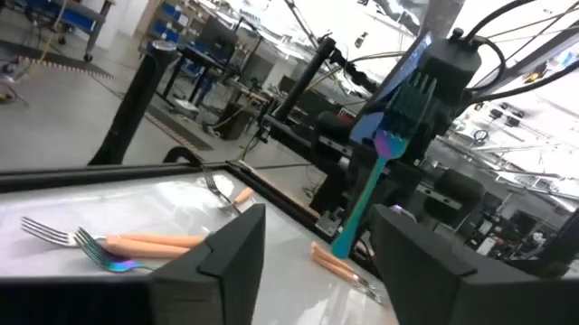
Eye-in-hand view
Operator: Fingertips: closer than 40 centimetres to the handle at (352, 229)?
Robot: Yes.
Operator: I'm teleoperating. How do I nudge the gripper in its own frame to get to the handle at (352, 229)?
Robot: 4.4 centimetres to the right, 9.0 centimetres down, 13.4 centimetres forward.
